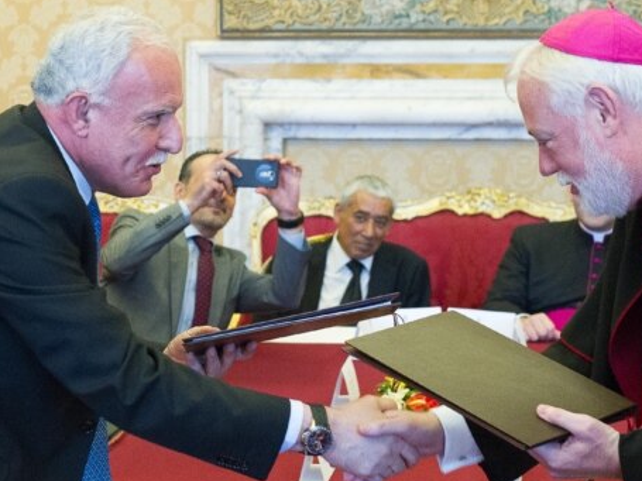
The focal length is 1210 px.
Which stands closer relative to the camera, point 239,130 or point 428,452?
point 428,452

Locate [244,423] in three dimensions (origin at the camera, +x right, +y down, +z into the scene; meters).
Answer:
(-0.14, 0.33, 2.18)

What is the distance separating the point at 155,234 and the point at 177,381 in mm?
1874

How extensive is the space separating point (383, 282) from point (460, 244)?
480 mm

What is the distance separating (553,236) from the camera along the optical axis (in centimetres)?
505

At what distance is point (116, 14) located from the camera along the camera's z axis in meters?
2.24

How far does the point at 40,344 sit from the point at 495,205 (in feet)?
11.4

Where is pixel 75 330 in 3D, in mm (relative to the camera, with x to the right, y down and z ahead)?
(-408, 150, 2025)

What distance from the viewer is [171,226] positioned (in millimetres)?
3998

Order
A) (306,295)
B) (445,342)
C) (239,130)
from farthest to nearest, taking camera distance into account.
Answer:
(239,130), (306,295), (445,342)

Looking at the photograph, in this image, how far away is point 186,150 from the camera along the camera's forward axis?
595 centimetres

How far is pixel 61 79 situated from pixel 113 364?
0.52 m

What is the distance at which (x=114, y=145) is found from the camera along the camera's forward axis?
223 cm

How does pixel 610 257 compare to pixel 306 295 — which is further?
pixel 306 295

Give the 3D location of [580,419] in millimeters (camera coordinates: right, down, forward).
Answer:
(460, 318, 2130)

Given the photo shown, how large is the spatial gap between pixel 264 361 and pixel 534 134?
1477mm

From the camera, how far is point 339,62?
579 centimetres

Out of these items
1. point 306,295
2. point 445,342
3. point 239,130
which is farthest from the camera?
point 239,130

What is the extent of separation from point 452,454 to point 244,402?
1.70 feet

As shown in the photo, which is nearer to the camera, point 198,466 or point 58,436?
point 58,436

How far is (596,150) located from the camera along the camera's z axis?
2.27m

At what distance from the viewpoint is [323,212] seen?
5296 mm

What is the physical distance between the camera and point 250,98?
5.84 meters
